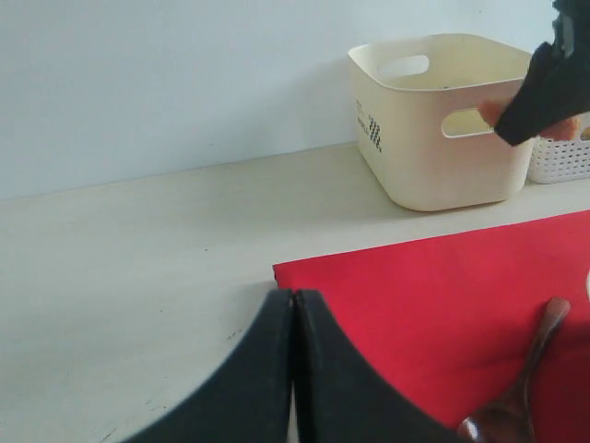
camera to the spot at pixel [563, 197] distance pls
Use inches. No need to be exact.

20 in

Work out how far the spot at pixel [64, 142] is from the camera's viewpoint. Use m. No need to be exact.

0.65 m

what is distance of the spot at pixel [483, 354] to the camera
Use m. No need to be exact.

0.33 m

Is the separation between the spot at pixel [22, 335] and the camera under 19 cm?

No

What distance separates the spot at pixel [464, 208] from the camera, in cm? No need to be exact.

52 cm

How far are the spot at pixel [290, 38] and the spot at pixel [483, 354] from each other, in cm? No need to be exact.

47 cm

